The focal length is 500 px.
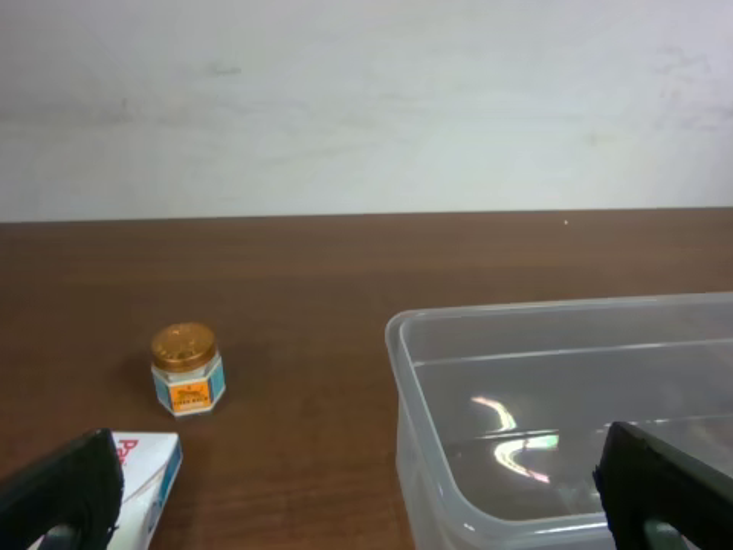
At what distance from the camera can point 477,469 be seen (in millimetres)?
296

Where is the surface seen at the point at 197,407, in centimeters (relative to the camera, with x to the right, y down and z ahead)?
(-10.9, 8.6, 32.0)

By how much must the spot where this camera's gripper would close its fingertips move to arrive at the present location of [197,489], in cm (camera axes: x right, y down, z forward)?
(-9.4, 8.7, 18.2)

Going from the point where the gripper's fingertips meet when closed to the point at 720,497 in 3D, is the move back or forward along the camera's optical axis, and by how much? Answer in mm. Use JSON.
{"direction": "back", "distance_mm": 30}

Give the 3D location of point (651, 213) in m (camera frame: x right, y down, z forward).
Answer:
(0.394, -0.085, 0.682)

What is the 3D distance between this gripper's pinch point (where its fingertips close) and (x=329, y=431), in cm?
23.5

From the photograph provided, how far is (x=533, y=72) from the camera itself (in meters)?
0.587

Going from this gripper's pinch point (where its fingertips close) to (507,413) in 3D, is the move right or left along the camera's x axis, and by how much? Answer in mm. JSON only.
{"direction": "right", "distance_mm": 89}

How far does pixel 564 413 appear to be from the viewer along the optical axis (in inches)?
12.61

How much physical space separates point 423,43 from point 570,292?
1.033 ft

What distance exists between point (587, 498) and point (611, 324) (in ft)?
0.331

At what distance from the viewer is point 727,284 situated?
0.509 m

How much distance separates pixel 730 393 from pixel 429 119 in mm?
408

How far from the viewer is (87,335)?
0.394 metres

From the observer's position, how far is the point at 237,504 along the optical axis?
0.270 m

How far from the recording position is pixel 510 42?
0.566m

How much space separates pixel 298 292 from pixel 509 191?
34.0 cm

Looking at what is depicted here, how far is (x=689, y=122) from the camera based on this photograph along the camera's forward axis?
2.127 ft

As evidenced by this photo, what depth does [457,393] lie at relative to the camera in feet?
0.960

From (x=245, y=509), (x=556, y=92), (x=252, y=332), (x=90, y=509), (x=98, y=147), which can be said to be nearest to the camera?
(x=90, y=509)

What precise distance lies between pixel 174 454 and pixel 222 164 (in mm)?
391

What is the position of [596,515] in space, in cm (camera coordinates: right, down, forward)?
(7.6, 7.9, 16.2)

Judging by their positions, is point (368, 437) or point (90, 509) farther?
point (368, 437)

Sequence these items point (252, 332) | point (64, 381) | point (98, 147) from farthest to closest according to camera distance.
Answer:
point (98, 147), point (252, 332), point (64, 381)

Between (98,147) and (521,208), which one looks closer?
(98,147)

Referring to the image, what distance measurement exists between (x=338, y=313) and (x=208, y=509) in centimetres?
20.2
